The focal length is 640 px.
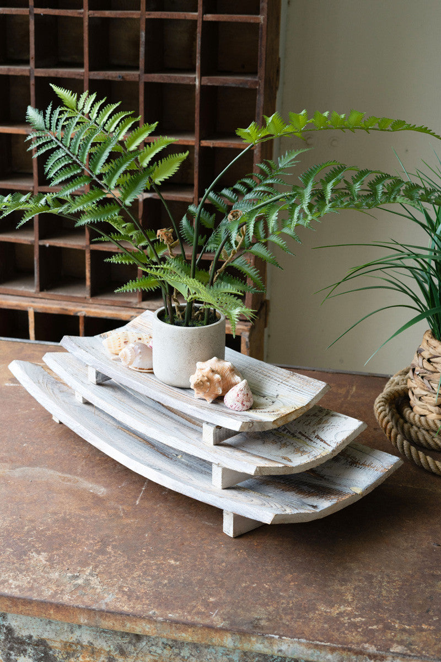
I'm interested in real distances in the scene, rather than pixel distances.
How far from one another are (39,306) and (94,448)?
1.07 metres

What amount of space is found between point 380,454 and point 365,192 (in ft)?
4.76

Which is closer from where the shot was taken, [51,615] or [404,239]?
[51,615]

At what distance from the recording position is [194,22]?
7.50 ft

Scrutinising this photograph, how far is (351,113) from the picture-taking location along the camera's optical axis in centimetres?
114

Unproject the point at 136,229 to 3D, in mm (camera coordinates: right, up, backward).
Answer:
(-179, 217, -1372)

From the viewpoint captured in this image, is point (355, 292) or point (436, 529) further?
point (355, 292)

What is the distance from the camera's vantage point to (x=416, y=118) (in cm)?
236

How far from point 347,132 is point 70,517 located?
1.78 meters

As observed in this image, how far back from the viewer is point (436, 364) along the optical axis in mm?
1344

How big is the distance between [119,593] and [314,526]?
0.39 metres

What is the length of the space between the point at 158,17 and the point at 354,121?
114cm

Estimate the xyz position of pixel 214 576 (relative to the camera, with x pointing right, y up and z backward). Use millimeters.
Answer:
(-10, -401, -1052)

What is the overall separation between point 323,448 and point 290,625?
0.31 metres

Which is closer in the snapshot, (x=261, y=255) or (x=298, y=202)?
(x=261, y=255)

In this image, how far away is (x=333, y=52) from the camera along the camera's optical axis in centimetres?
236

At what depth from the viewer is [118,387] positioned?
1.41 m

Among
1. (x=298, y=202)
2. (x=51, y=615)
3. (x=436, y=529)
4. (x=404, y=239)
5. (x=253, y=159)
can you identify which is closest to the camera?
(x=51, y=615)

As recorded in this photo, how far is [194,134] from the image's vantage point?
221 cm

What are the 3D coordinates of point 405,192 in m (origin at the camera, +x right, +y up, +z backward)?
(0.34, 0.25, -1.17)

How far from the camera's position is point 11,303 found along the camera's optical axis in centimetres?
239

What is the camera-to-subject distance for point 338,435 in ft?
3.85

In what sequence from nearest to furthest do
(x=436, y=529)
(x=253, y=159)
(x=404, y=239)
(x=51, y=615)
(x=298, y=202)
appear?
(x=51, y=615), (x=436, y=529), (x=298, y=202), (x=253, y=159), (x=404, y=239)
